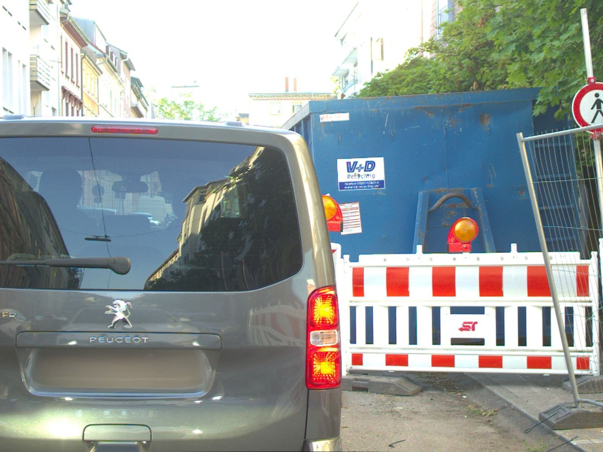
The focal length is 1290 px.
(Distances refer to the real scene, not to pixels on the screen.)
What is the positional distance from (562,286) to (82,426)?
6225 millimetres

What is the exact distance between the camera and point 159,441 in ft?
16.2

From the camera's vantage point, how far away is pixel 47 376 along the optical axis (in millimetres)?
4933

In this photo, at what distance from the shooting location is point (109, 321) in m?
4.87

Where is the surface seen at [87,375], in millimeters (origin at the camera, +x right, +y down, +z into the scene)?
(-814, 565, 4898)

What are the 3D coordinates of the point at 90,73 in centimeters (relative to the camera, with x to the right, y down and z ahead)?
(-1135, -814, 6923)

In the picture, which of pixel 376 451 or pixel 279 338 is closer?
pixel 279 338

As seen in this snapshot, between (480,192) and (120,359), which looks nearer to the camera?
(120,359)

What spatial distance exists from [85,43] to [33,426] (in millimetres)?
63603

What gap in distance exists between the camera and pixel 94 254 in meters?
4.94

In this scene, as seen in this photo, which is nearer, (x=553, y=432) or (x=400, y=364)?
(x=553, y=432)

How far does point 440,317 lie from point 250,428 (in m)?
7.40

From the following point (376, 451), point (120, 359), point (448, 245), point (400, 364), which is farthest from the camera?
point (448, 245)

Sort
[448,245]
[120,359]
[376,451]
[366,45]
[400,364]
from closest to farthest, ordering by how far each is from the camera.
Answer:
[120,359] → [376,451] → [400,364] → [448,245] → [366,45]

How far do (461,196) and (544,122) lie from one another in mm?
1079

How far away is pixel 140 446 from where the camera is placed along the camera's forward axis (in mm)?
4919

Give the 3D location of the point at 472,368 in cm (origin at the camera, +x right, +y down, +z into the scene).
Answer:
(141, 117, 1066)

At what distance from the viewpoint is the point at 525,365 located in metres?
10.5

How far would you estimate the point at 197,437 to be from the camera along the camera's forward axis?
4.95 metres

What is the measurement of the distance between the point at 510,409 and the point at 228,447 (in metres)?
5.47

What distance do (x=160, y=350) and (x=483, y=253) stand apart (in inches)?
305

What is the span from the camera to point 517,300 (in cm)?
1055

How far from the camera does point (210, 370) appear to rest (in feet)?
16.4
